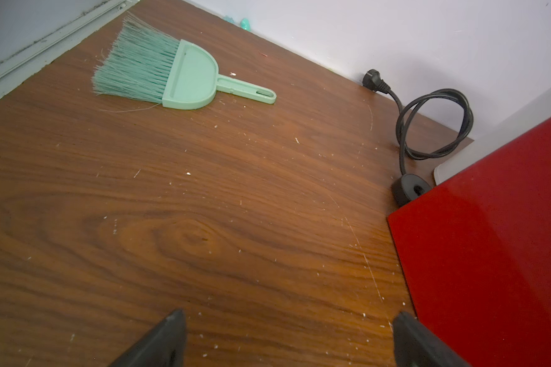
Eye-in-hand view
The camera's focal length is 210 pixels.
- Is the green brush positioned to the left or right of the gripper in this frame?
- left
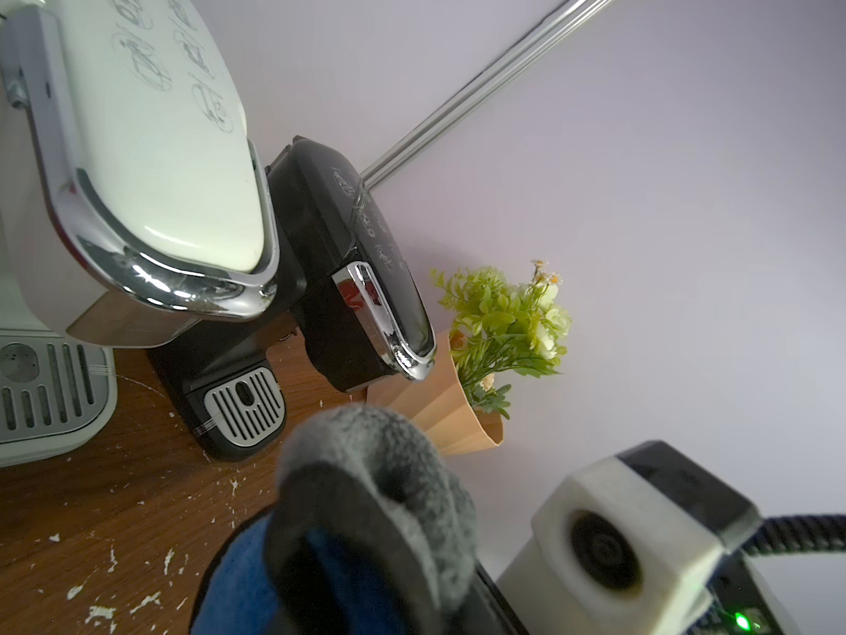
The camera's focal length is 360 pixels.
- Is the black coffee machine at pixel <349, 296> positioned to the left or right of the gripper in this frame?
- left
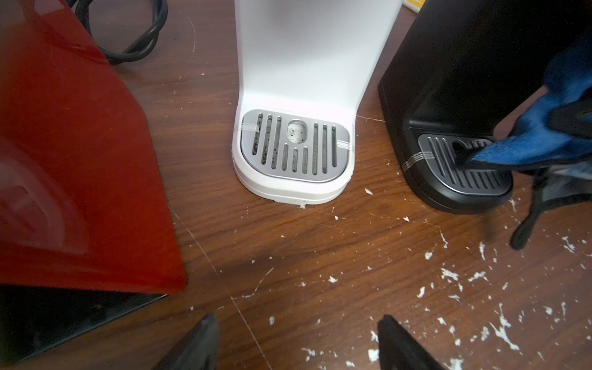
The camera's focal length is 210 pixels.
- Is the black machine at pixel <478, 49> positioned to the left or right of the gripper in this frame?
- right
